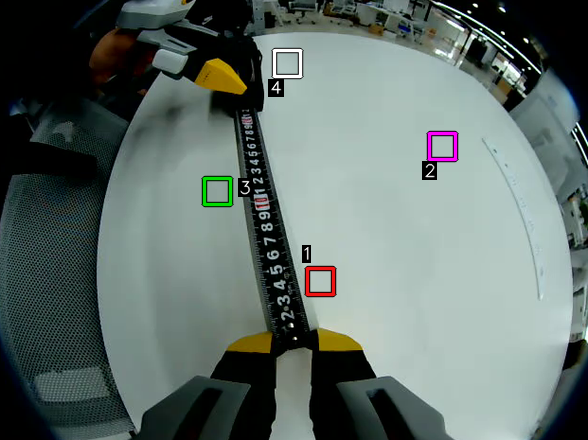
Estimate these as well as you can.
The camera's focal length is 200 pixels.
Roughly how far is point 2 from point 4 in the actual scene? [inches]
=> Around 10.1 in
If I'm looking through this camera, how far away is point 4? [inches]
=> Around 9.8 in
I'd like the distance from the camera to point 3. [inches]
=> Around 6.4 in
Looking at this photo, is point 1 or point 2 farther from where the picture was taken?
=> Point 2
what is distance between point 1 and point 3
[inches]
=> Around 4.4 in
